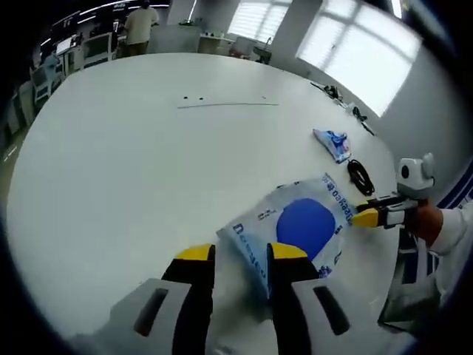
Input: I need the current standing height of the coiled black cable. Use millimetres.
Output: 17
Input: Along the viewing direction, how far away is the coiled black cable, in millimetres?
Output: 304
